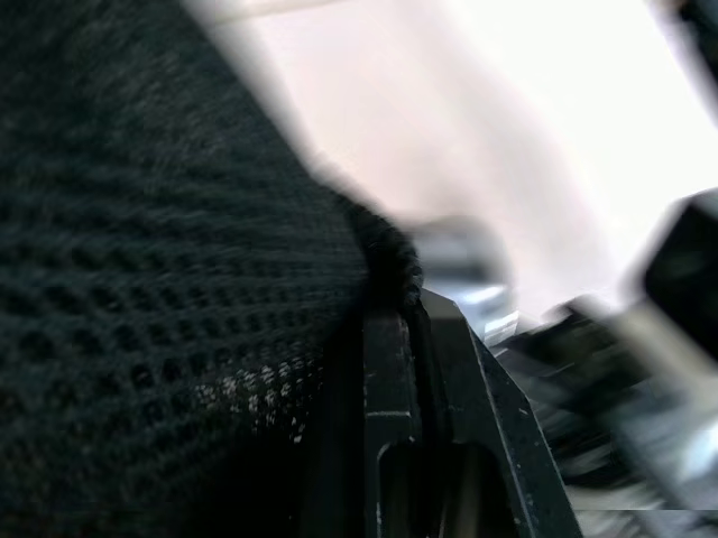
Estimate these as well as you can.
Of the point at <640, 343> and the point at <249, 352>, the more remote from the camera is the point at <640, 343>.
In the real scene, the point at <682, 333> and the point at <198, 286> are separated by 12.9 centimeters, point to point.
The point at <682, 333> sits 12.2 centimeters from the camera.
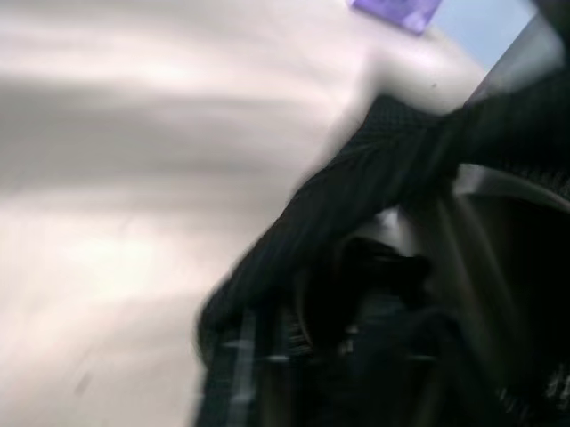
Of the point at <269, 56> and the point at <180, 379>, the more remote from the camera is the point at <269, 56>.
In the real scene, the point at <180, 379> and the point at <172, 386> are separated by 0.3 centimeters, point to point.
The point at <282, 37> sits 33.4 centimeters from the camera.
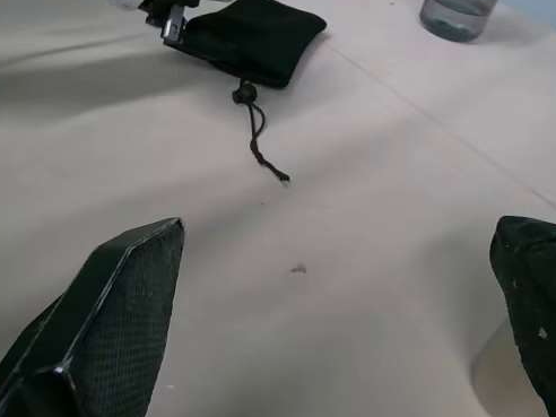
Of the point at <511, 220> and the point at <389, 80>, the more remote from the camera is the point at <389, 80>.
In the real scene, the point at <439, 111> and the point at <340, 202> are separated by 17.6 centimeters, point to point.
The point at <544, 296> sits 7.5 centimeters from the camera.
